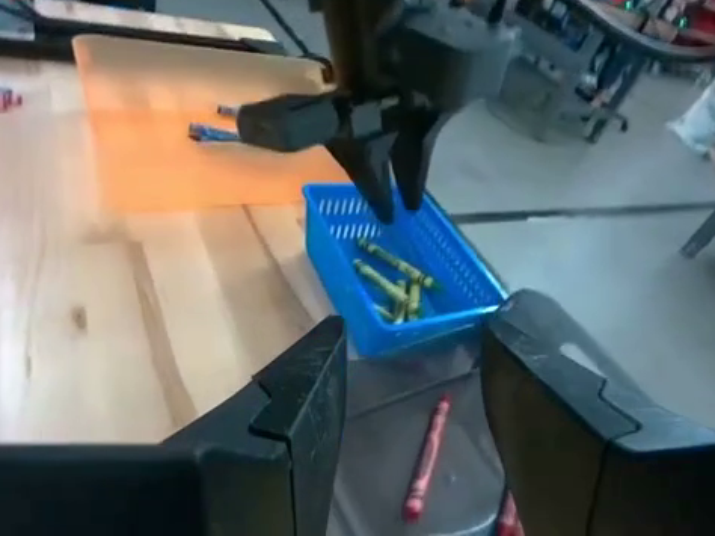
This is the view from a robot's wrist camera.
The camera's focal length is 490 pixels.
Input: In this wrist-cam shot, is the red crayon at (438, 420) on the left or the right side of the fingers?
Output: Right.
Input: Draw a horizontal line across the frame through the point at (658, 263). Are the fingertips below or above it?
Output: Below.
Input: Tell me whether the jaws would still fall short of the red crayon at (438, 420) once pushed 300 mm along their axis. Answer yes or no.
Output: No.
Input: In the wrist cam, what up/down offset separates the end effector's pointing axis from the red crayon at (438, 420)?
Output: 158 mm down.
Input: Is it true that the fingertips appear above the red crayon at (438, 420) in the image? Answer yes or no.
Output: Yes.
